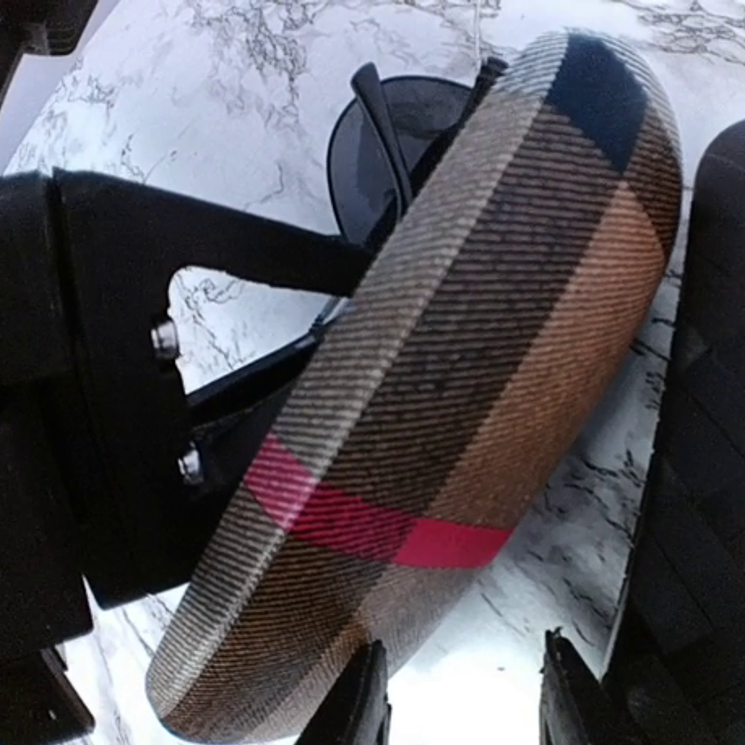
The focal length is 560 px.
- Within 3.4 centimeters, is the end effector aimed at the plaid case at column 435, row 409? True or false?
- False
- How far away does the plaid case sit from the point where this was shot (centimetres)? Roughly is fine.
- About 7 centimeters
